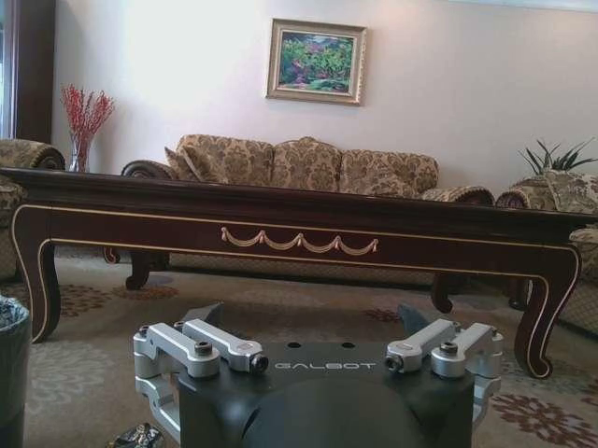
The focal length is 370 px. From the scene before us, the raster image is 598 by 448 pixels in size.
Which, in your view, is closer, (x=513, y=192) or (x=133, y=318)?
(x=133, y=318)

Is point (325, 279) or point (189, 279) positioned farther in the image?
point (325, 279)

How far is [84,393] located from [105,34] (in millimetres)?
3158

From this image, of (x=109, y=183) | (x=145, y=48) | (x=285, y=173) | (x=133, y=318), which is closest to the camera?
(x=109, y=183)

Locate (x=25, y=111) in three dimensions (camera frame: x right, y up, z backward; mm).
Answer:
(-2040, 875, -2752)

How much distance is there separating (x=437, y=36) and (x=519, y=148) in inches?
46.47

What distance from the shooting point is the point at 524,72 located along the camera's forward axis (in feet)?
10.102

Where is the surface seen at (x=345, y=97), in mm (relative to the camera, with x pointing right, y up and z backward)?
(424, 1087, -3074)

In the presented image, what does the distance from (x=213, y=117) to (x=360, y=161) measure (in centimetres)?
128.6

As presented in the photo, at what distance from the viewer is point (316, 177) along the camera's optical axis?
9.199 ft

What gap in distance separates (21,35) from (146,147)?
44.32 inches

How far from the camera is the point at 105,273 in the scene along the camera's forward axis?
2.026m

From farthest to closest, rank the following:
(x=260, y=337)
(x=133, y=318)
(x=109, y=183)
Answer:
(x=133, y=318) → (x=260, y=337) → (x=109, y=183)

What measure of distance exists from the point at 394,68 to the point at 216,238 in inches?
104.60

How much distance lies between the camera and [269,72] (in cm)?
305.5

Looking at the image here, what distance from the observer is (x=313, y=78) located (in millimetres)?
3066

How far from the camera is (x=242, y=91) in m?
3.070

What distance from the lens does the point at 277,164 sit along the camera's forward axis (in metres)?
2.835

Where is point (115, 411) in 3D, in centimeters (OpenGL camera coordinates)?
(-38.1, -39.3, -77.2)

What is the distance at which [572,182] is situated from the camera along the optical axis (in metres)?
1.821

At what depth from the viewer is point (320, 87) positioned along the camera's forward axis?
307.2cm

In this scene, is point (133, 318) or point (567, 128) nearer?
point (133, 318)

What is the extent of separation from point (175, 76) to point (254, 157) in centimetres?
104.3
